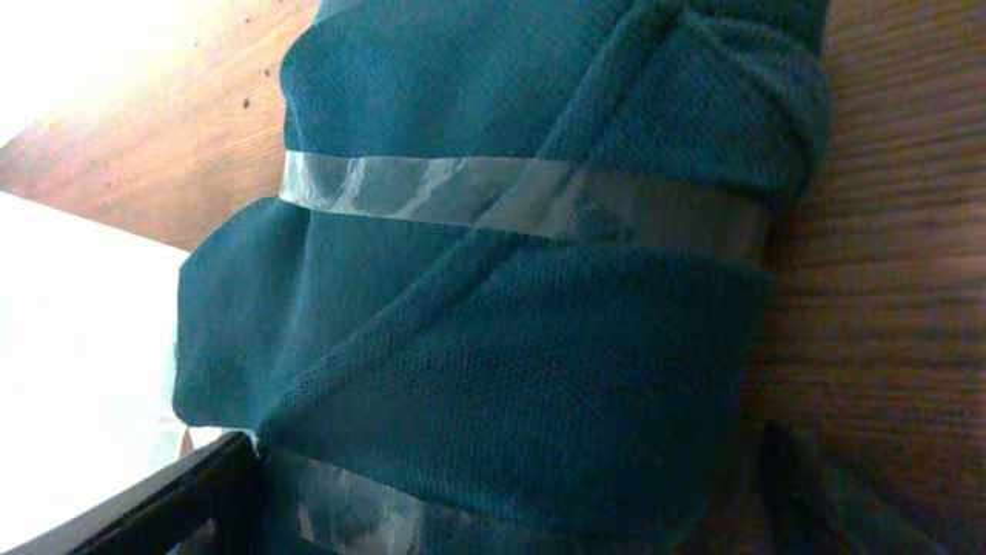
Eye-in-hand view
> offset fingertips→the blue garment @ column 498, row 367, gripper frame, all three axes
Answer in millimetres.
2 mm to the right, then 27 mm up, then 8 mm back.
